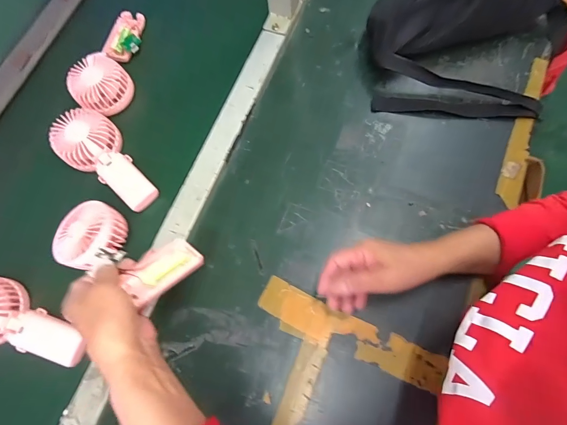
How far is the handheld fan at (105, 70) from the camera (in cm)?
51.9
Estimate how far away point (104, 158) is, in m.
0.44
